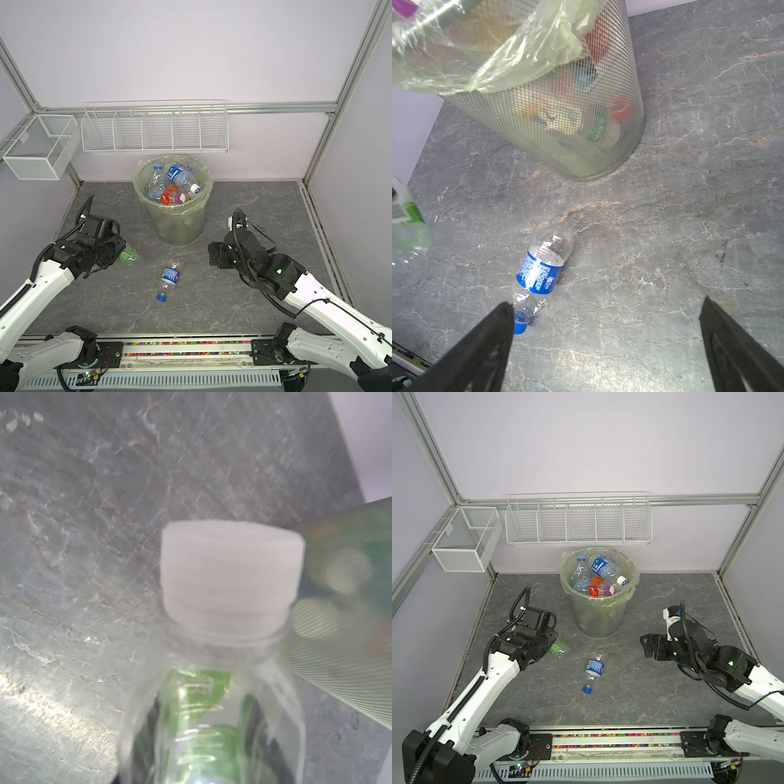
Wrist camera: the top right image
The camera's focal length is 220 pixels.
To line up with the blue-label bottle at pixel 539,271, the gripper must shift left.
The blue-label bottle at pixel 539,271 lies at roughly 306 millimeters from the camera.
